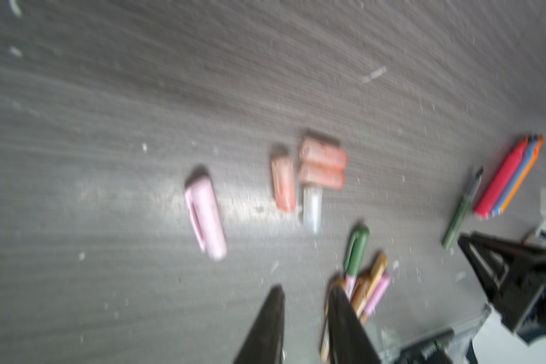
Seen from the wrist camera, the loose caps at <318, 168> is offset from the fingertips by 12 millimetres right.
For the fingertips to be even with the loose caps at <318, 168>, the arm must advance 94 millimetres.
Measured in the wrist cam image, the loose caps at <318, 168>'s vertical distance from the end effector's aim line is 11 millimetres up.
